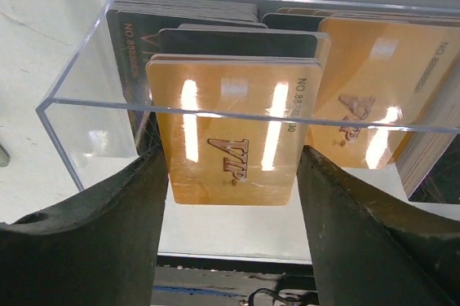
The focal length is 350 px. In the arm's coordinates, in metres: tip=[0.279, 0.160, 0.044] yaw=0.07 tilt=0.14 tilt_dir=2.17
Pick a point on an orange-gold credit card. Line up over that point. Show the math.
Orange-gold credit card: pixel (232, 155)
Where the gripper would land: (232, 152)
Error right in the picture ≈ 0.001 m
Error up in the picture ≈ 0.011 m
Picture right, in the arm's axes = (cos(yaw), sin(yaw)) = (cos(0.07), sin(0.07)) = (0.998, 0.070)
Picture up, in the arm's axes = (-sin(yaw), cos(yaw)) = (-0.070, 0.998)
Move = error right × picture right + error up × picture up = 0.001 × (0.998, 0.070) + 0.011 × (-0.070, 0.998) = (0.000, 0.011) m
Goal = tip + move = (0.279, 0.160) + (0.000, 0.011) = (0.279, 0.171) m
Distance to move = √(0.000² + 0.011²) = 0.011 m
Lined up before moving (within 0.02 m)? 0.011 < 0.02, so yes
